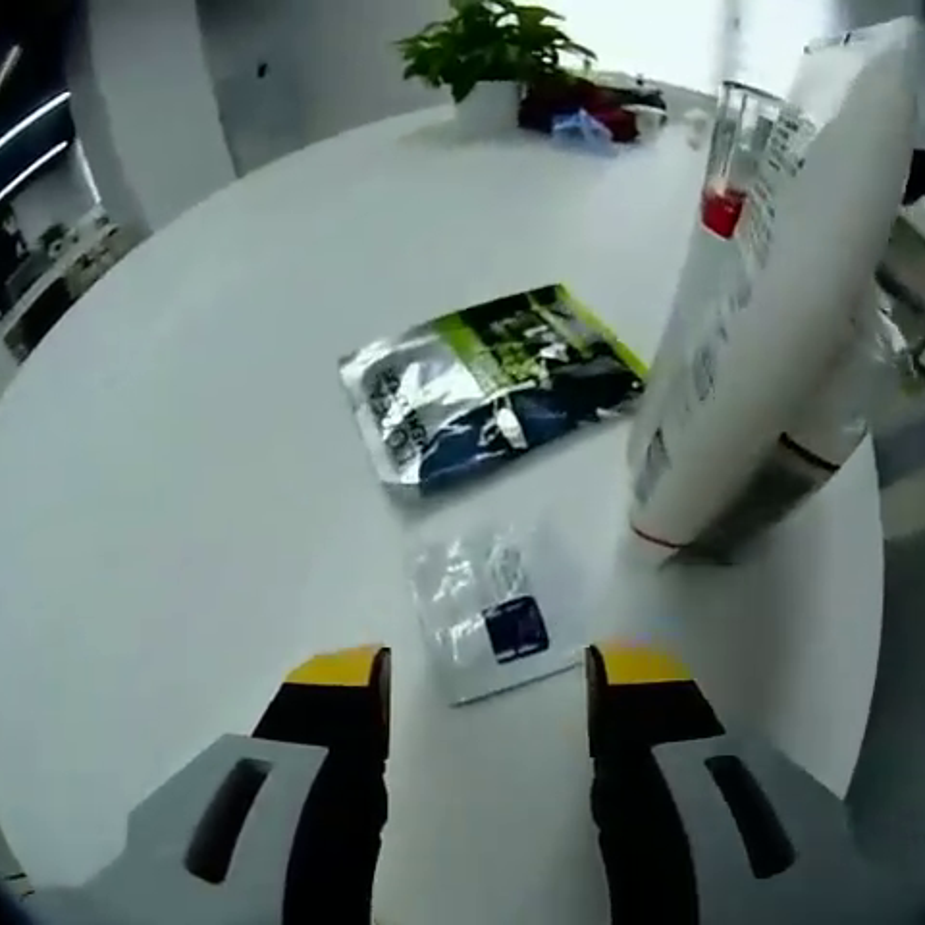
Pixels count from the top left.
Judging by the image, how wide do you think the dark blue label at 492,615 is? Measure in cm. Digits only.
2

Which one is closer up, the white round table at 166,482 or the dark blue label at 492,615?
dark blue label

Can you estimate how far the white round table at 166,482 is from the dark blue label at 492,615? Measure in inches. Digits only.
8

